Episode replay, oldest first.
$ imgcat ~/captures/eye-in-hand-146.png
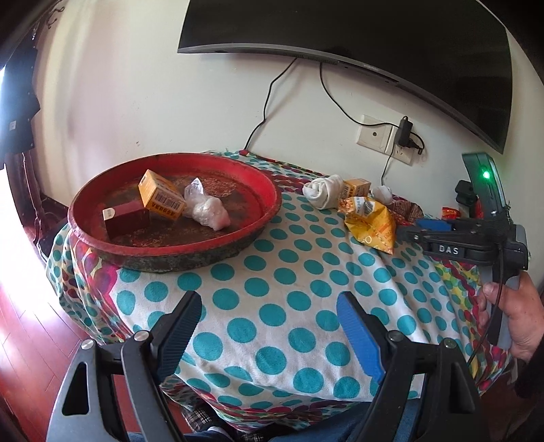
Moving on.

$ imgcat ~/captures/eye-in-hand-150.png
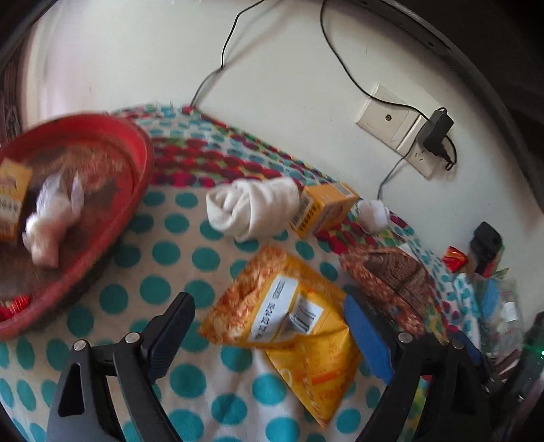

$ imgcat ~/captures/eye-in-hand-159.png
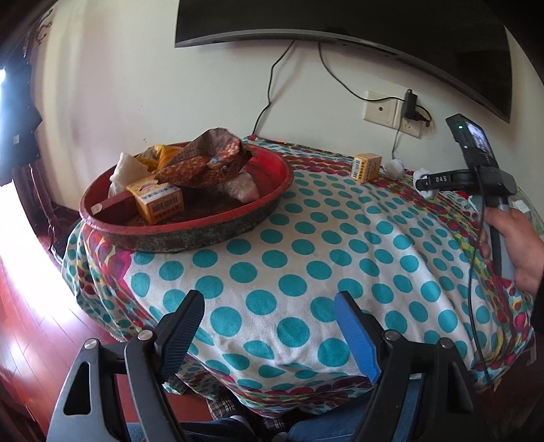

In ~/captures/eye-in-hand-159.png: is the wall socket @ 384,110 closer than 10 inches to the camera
no

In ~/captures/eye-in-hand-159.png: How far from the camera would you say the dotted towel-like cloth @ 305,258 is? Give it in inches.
7.9 inches

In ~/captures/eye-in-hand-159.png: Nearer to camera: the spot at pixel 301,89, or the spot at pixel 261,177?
the spot at pixel 261,177

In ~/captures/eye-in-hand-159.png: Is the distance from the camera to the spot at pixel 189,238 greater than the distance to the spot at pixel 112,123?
no

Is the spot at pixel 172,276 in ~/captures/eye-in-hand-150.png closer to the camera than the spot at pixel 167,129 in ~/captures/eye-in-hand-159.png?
yes

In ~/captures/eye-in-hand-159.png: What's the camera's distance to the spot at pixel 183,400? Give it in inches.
18.9 inches

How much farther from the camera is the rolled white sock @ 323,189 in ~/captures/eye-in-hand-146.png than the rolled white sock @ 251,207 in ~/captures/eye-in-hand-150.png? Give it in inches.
6.8 inches

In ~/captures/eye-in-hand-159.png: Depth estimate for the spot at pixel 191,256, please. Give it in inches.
7.5 inches

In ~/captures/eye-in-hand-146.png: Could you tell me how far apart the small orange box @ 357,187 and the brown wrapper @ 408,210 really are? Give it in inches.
4.3 inches

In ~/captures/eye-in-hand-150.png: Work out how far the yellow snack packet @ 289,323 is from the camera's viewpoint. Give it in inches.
4.4 inches

